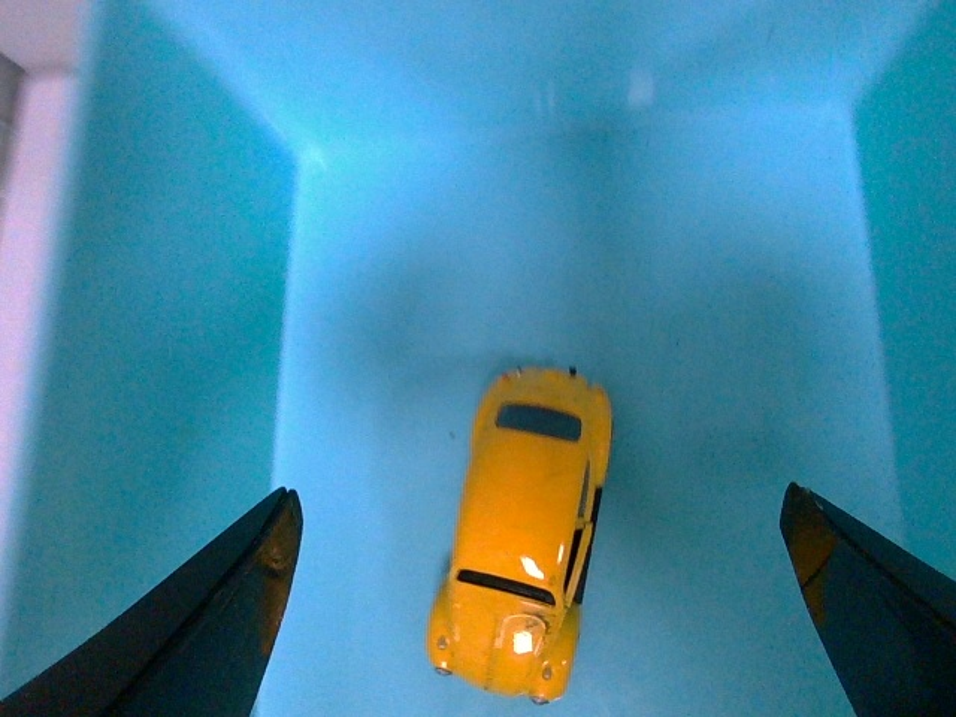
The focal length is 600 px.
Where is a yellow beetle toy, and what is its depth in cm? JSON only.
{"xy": [525, 531], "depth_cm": 17.2}
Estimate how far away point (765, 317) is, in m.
0.212
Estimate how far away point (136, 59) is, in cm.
16.6
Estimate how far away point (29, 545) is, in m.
0.135
